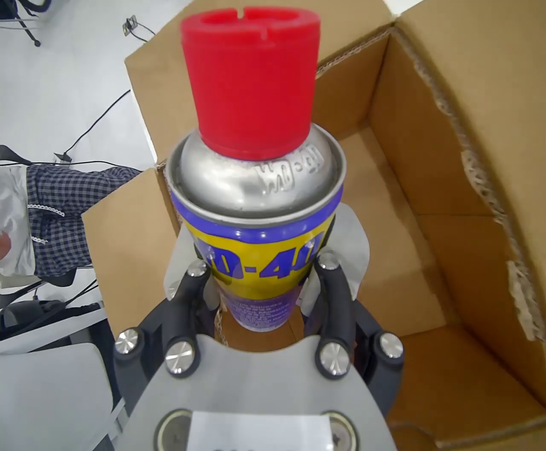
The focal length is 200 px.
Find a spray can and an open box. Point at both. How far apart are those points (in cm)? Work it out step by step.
Spray can: pixel (257, 179), depth ≈ 6.1 cm
Open box: pixel (426, 149), depth ≈ 16.0 cm
Gap in the image plane ≈ 14.5 cm
Depth gap = 16.0 - 6.1 = 9.9 cm
Distance = sqrt(gap in the image plane^2 + depth gap^2) = sqrt(14.5^2 + 9.9^2) = 17.6 cm
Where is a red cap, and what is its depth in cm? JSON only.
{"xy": [249, 81], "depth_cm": 4.6}
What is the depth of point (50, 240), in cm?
61.3
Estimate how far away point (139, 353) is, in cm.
6.5
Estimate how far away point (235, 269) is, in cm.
8.0
